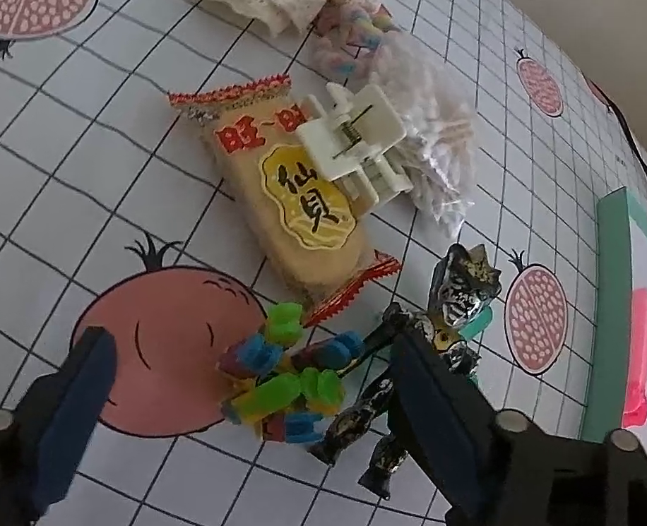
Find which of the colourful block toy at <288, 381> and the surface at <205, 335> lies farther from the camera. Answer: The surface at <205, 335>
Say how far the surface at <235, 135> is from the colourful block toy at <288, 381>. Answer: Roughly 8.6 cm
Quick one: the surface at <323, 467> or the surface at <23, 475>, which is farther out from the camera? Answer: The surface at <323, 467>
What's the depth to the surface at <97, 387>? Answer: Roughly 9.1 cm
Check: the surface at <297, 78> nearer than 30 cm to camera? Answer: Yes
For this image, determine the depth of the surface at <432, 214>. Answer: Roughly 19.4 cm
